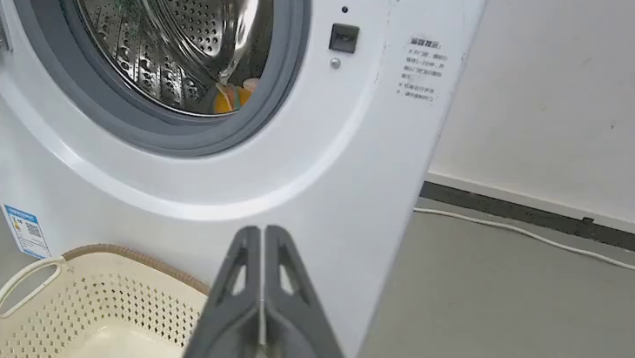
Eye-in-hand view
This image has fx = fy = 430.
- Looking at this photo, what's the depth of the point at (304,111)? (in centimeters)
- 42.3 centimeters
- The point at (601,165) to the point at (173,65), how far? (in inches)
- 33.2 inches
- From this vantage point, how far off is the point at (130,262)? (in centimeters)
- 57.4 centimeters
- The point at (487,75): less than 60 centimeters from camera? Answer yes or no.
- no
